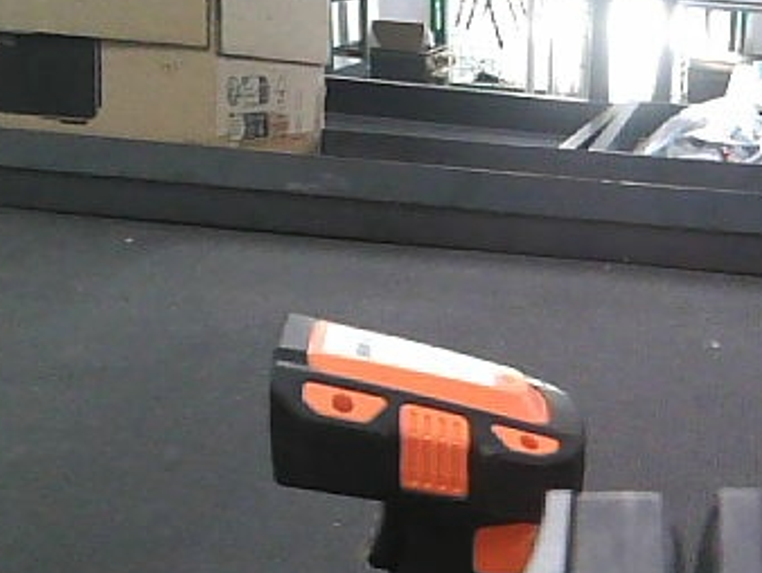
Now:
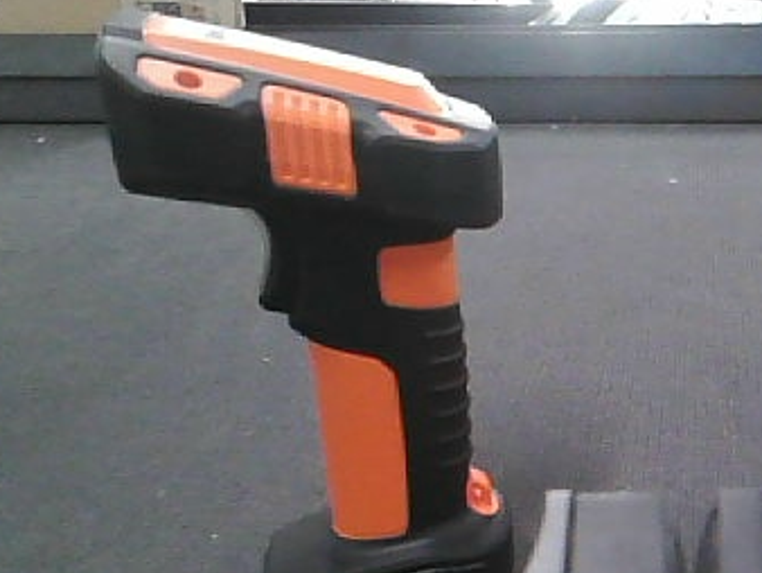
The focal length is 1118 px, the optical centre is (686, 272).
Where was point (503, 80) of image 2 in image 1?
[562, 220]
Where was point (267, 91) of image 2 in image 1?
[404, 410]
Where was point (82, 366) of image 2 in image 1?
[171, 516]
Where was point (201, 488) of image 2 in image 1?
out of view
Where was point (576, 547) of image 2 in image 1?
on the gripper
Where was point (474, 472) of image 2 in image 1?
out of view
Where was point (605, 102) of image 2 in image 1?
[656, 248]
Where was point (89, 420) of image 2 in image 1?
out of view
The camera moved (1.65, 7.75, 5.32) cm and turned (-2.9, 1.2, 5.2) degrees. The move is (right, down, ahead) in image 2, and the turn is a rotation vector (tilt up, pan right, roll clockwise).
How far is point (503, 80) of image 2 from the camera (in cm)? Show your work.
In image 1: (562, 220)
Lens distortion: small
Corrected for the turn = (562, 220) rotated by (2.9, -1.2, -5.2) degrees = (531, 176)
Shift in y = 176 − 80 = 96 px
Pixels from centre = 176 − 272 = -96 px
Depth = (focal length × move down − pixels from centre × move ahead) / shift = (1118 × 7.75 − (-96) × 5.32) / 96 = (8664.5 − (-510.72)) / 96 = 9175.22 / 96 = 95.6 cm
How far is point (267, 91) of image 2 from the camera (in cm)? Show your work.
In image 1: (404, 410)
Lens distortion: small
Corrected for the turn = (404, 410) rotated by (2.9, -1.2, -5.2) degrees = (392, 380)
Shift in y = 380 − 91 = 289 px
Pixels from centre = 380 − 272 = 108 px
Depth = (focal length × move down − pixels from centre × move ahead) / shift = (1118 × 7.75 − 108 × 5.32) / 289 = (8664.5 − 574.56) / 289 = 8089.94 / 289 = 28.0 cm
